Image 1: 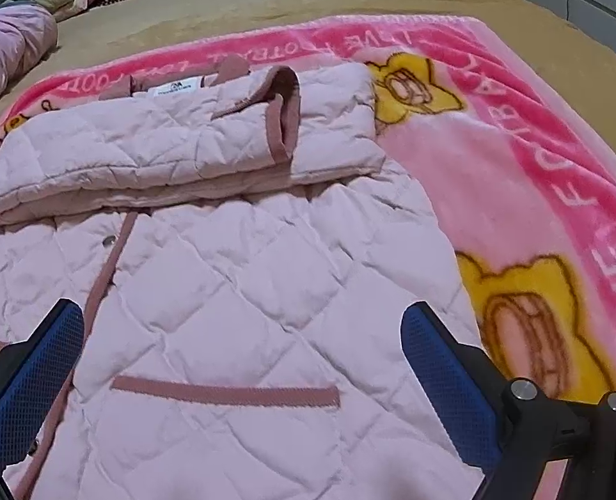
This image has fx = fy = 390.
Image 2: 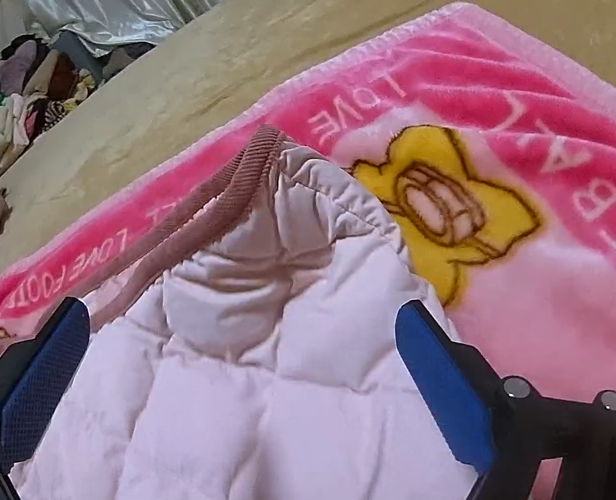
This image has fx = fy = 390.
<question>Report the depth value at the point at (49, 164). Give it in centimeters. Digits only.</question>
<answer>102.0</answer>
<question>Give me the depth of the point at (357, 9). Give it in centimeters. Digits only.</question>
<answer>59.1</answer>
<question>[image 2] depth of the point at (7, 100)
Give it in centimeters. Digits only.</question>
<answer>137.4</answer>
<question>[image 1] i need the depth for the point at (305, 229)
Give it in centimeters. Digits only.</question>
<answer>30.6</answer>
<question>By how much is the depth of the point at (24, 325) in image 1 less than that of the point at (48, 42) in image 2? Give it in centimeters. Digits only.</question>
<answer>156.1</answer>
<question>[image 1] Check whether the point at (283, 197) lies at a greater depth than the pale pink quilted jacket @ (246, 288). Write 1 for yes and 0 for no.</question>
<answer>1</answer>
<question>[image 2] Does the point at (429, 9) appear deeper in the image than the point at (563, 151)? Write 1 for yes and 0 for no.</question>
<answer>1</answer>
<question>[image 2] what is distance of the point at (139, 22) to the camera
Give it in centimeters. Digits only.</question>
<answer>190.7</answer>
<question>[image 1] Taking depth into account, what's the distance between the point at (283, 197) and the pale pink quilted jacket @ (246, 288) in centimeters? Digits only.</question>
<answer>9.7</answer>
